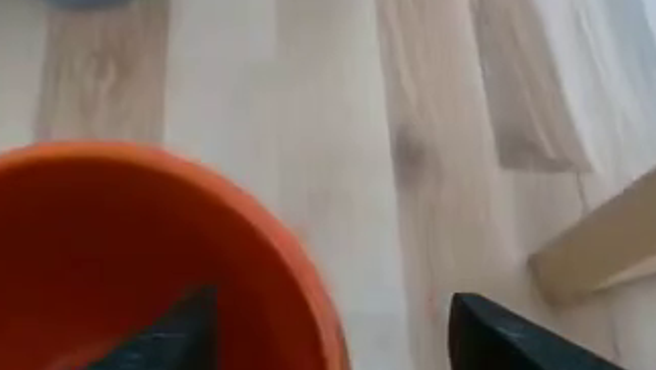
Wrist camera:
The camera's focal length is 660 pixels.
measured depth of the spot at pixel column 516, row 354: 8 centimetres.
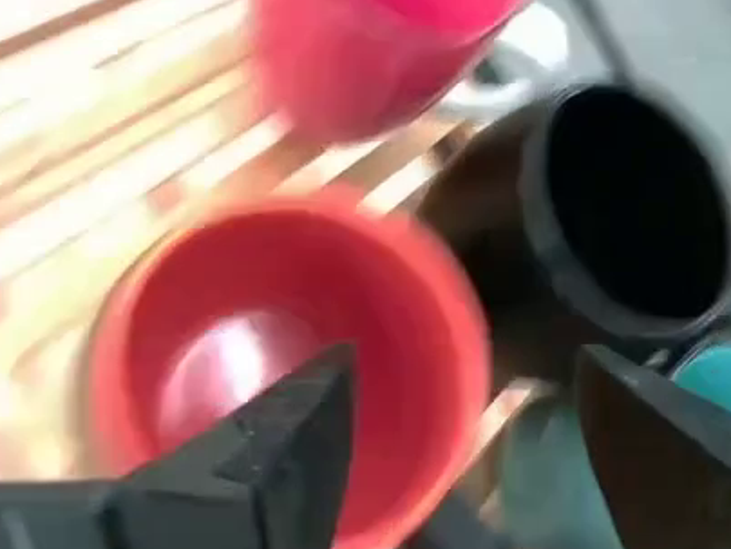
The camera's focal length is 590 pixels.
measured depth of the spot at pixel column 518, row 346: 20 centimetres.
